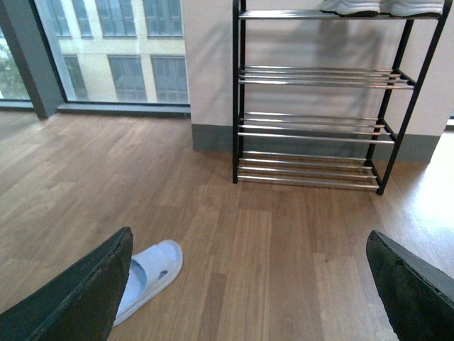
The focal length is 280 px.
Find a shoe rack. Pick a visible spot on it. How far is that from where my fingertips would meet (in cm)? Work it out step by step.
Where the fingertips would meet: pixel (249, 237), depth ≈ 10.0 cm
Shoe rack: pixel (328, 170), depth ≈ 106.1 cm
Ahead = object depth - fingertip depth = 106.1 - 10.0 = 96.1 cm
Right of the fingertips ≈ 37.4 cm
Down from the fingertips ≈ -3.4 cm
Straight-line distance = sqrt(ahead^2 + right^2 + down^2) = sqrt(96.1^2 + 37.4^2 + (-3.4)^2) = 103.2 cm
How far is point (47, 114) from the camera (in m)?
1.574
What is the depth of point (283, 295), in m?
0.633
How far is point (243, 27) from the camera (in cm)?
88.5
